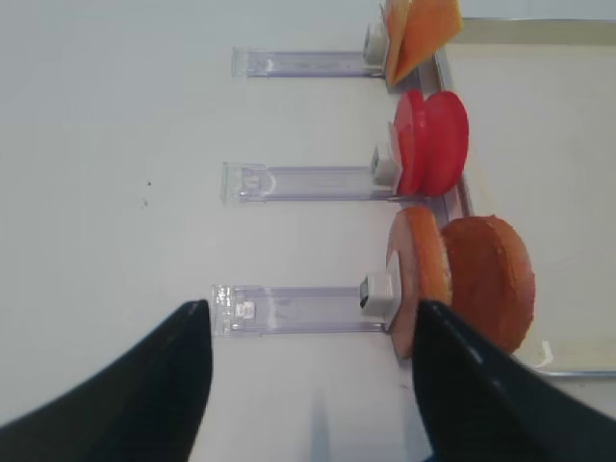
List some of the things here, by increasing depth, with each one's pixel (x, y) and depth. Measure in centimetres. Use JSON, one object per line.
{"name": "orange-brown round disc", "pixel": [414, 232], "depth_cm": 27.5}
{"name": "orange-brown round disc", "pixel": [493, 276], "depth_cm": 27.6}
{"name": "clear plastic rail", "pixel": [238, 310], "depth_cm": 34.4}
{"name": "red round disc", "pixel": [447, 117], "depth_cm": 34.4}
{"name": "clear plastic rail", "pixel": [240, 182], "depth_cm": 40.2}
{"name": "cream board", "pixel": [543, 117], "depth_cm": 44.7}
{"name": "clear plastic rail", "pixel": [245, 62], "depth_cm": 47.8}

